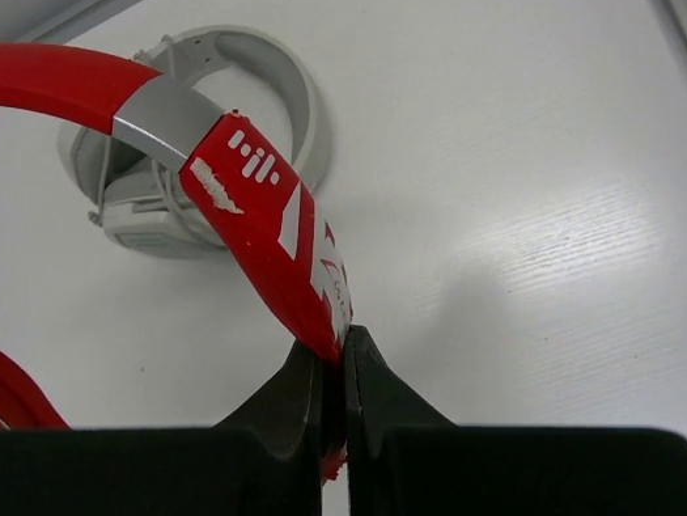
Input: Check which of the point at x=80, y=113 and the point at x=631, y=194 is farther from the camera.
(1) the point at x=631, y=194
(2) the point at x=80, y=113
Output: 1
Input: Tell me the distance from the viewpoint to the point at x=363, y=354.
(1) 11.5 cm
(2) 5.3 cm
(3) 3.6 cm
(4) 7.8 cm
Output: 1
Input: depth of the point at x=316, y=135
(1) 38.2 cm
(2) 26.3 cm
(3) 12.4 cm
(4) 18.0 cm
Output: 1
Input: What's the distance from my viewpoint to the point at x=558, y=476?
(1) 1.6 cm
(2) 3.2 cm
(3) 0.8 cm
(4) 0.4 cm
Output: 2
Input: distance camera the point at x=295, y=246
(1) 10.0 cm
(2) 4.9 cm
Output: 1
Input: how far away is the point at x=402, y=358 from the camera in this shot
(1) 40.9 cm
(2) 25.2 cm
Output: 1
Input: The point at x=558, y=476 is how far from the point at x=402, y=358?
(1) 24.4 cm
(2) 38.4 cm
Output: 2
